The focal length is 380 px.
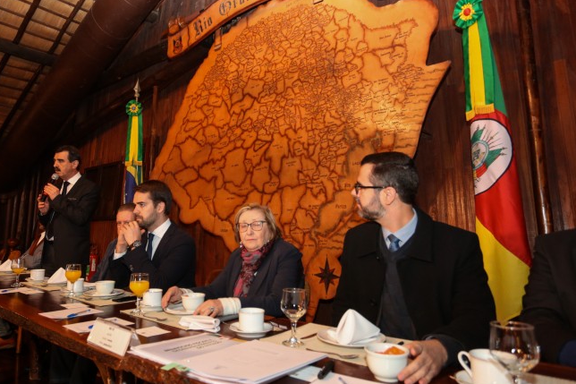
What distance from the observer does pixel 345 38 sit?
2942 mm

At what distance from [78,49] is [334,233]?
4.14 meters

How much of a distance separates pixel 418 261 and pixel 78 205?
2.77 meters

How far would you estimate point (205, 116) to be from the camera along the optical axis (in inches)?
151

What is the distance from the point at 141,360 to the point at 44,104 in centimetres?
567

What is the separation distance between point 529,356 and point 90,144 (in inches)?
252

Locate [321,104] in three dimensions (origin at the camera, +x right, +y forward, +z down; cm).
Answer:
(26, 300, -69)

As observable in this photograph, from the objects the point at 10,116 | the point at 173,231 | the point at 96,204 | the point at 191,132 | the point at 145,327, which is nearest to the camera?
the point at 145,327

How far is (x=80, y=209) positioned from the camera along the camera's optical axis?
10.3 ft

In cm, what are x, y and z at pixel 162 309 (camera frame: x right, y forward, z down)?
(-54, 166, 50)

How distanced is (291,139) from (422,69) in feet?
3.72

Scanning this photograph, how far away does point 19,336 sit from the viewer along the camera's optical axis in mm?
3172

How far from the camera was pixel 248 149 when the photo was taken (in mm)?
3432

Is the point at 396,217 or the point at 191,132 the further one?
the point at 191,132

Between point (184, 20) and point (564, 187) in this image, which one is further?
point (184, 20)

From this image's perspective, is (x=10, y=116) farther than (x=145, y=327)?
Yes

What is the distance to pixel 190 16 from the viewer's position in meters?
4.06

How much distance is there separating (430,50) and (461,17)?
0.36 m

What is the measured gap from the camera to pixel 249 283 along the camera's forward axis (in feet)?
6.70

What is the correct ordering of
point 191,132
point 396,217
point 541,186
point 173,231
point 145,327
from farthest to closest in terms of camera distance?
point 191,132 > point 173,231 > point 541,186 > point 396,217 > point 145,327

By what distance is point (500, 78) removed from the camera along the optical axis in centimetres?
252

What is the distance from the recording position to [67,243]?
314cm

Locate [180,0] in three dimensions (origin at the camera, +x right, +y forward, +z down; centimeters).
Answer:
(-140, 498, -248)
